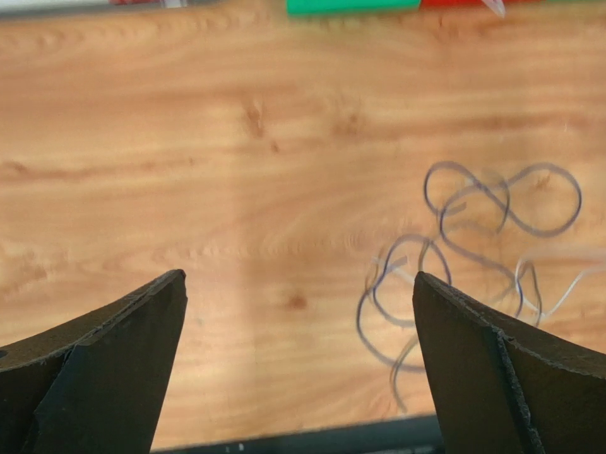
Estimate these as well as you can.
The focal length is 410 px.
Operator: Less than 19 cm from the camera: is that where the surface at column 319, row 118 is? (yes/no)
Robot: no
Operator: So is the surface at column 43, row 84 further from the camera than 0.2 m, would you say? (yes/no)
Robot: yes
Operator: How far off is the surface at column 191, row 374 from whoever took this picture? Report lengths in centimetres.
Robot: 35.9 cm
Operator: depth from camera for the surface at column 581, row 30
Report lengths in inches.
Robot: 16.2 in
